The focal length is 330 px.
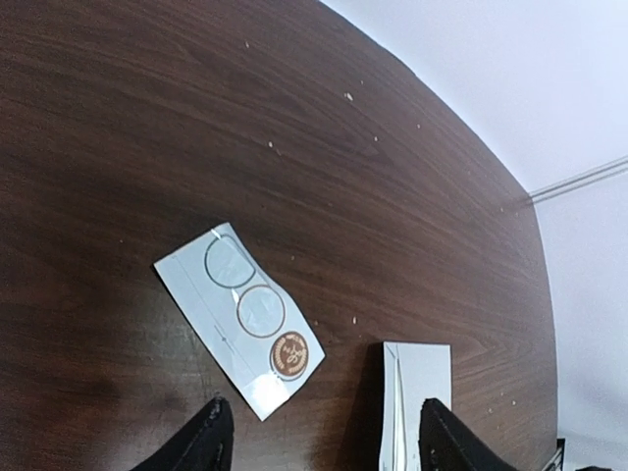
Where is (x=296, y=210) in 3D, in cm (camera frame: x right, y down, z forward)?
(-1.9, -2.6, 24.7)

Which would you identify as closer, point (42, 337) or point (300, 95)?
point (42, 337)

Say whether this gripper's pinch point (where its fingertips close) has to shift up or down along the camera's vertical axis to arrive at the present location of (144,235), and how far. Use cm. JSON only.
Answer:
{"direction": "up", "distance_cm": 5.8}

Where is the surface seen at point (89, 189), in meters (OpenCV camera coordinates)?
(-0.131, -0.031, 0.153)

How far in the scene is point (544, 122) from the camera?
582mm

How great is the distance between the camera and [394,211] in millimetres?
329

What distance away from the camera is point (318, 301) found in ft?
0.778

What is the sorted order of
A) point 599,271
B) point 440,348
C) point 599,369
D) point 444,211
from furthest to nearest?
point 599,271 → point 599,369 → point 444,211 → point 440,348

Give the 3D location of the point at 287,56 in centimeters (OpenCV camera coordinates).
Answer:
(-3.5, -18.7, 29.0)

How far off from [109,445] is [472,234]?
47.6 cm

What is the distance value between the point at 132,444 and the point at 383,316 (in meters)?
0.214

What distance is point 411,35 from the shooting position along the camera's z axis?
44.8 centimetres

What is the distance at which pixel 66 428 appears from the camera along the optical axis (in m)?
0.113

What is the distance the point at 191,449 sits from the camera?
6.4 cm

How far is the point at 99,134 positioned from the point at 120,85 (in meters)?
0.042

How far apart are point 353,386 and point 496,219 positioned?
1.469 ft

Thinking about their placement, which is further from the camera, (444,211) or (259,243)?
(444,211)

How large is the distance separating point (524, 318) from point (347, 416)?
47.2cm

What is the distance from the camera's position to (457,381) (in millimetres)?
332

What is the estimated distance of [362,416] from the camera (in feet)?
0.768

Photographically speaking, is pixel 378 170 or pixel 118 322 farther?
pixel 378 170

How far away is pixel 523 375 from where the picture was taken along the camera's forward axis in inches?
18.73

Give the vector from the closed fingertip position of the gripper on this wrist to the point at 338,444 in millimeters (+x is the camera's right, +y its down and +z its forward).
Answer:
(10, 93, 120)

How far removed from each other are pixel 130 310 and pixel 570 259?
3.214 ft

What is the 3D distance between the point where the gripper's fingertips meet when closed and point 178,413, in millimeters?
109

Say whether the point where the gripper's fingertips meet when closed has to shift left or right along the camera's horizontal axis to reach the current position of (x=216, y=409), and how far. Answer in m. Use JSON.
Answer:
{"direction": "left", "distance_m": 0.031}

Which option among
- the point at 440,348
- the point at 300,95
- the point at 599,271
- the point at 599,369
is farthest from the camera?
the point at 599,271
